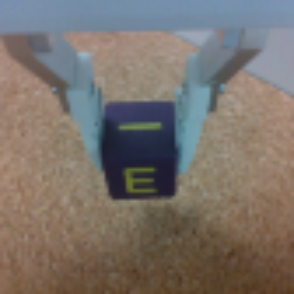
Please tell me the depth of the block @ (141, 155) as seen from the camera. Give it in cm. 17.3 cm
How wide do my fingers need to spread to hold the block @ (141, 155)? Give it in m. 0.033 m
